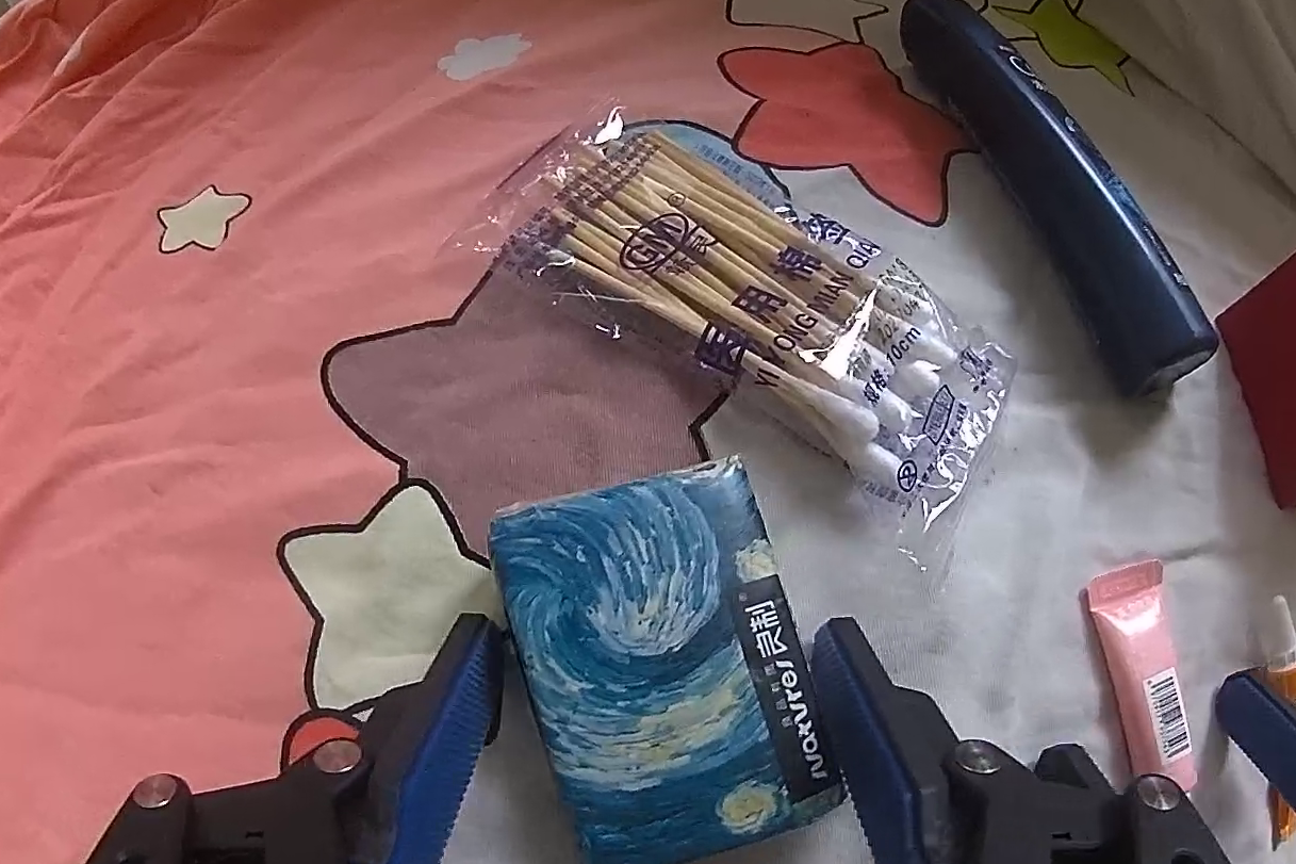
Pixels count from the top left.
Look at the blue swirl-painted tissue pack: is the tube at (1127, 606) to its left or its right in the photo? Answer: Right.
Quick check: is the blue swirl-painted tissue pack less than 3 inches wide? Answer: Yes.
